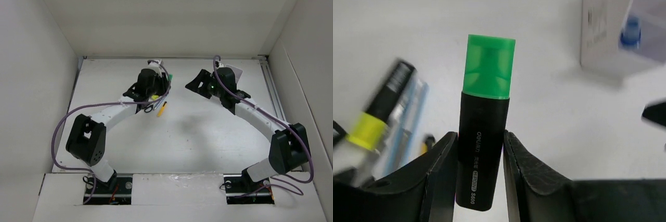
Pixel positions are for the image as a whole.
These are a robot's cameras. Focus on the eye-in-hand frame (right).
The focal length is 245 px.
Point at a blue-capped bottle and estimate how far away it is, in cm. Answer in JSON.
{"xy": [630, 30], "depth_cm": 29.6}
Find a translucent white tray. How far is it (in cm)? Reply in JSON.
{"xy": [601, 26], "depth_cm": 35.2}
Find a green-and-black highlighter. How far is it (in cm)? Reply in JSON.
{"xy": [485, 125], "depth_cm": 13.3}
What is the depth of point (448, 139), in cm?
12.5
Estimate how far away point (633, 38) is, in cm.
30.1
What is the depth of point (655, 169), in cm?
39.6
